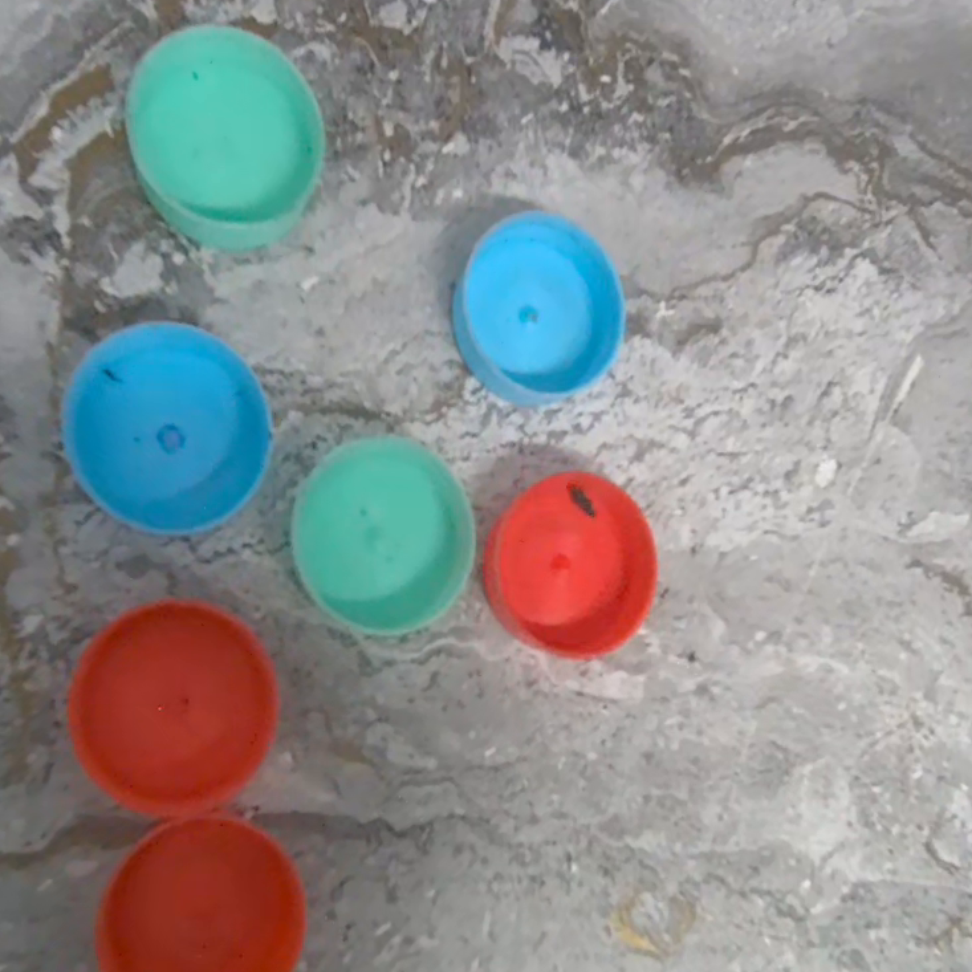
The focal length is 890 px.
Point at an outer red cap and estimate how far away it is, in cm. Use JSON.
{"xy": [573, 548], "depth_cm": 14.0}
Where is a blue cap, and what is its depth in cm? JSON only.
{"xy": [167, 405], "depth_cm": 12.3}
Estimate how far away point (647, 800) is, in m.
0.145
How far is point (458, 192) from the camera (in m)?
0.139
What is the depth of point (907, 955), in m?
0.158
